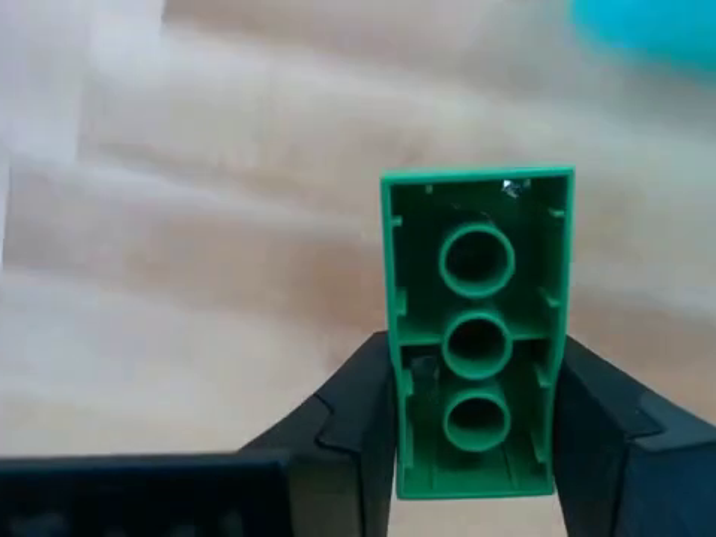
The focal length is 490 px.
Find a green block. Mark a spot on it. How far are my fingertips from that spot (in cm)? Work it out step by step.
Where the fingertips would meet: at (464, 352), depth ≈ 10.9 cm
Green block: at (492, 366), depth ≈ 9.1 cm
Forward = object depth - fingertip depth = 9.1 - 10.9 = -1.8 cm
Right of the fingertips ≈ 0.4 cm
Down from the fingertips ≈ 0.0 cm
Distance = √(forward² + right² + down²) = √((-1.8)² + 0.4² + 0.0²) = 1.8 cm
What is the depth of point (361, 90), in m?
0.16
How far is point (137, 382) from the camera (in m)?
0.17
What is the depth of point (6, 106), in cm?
16.2
